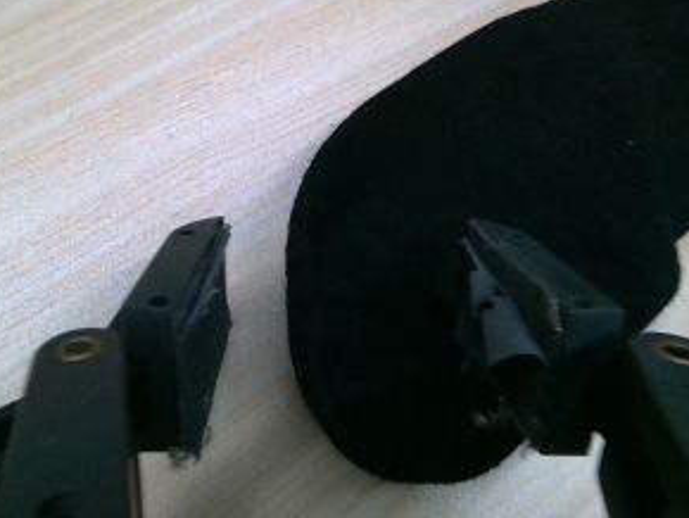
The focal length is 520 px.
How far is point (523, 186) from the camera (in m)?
0.119
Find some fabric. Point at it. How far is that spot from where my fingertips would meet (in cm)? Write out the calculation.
Where the fingertips would meet: at (343, 267), depth: about 11.4 cm
Fabric: at (604, 112), depth: about 13.4 cm
Ahead = object depth - fingertip depth = 13.4 - 11.4 = 2.0 cm
Right of the fingertips: about 7.0 cm
Down from the fingertips: about -3.9 cm
Straight-line distance = sqrt(ahead^2 + right^2 + down^2) = sqrt(2.0^2 + 7.0^2 + (-3.9)^2) = 8.3 cm
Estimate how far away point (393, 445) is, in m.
0.091
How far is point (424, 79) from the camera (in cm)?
13.5
